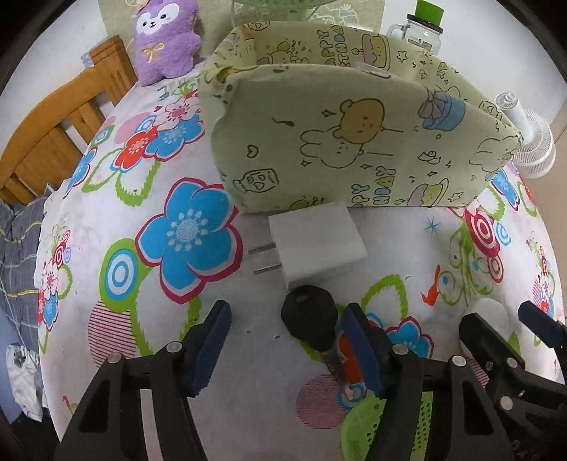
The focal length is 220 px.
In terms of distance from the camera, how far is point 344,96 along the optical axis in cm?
6.2

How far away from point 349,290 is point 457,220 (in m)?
0.12

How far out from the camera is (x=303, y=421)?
97 millimetres

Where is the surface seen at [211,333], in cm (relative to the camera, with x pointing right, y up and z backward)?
(-3.3, -3.7, -8.6)

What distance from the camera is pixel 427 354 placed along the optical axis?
10.9 cm

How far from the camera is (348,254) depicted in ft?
0.36

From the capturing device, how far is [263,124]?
0.242 ft

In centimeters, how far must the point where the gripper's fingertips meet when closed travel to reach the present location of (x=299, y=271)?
3.3

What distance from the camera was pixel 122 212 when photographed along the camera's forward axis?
0.495 ft

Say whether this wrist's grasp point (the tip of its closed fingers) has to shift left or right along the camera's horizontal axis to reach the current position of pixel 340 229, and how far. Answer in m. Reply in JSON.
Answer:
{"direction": "right", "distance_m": 0.030}

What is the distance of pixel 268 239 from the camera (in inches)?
5.50

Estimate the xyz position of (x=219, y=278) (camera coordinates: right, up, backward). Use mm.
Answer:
(-41, -19, -130)

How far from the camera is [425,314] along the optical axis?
0.12m

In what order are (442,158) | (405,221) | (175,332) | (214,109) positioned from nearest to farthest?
(214,109) → (442,158) → (175,332) → (405,221)

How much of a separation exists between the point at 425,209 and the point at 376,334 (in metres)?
0.12

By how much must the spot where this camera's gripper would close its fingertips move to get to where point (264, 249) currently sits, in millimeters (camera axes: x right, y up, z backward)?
(-14, 34, -7)

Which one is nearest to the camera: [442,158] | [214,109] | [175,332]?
[214,109]

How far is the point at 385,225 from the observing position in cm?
14.4

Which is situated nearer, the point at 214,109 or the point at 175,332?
the point at 214,109

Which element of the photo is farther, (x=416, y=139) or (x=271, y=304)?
(x=271, y=304)

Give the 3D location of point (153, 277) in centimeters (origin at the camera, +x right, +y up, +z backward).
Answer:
(-9.2, -2.1, -13.0)

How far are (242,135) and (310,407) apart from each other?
0.14 metres

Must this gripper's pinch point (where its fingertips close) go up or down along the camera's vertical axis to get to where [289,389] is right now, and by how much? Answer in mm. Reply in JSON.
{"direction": "down", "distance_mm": 46}

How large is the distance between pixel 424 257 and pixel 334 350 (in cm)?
9.1

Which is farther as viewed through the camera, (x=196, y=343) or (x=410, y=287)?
(x=410, y=287)

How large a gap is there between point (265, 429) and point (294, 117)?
15.9 cm

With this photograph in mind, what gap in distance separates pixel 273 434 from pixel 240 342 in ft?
0.21
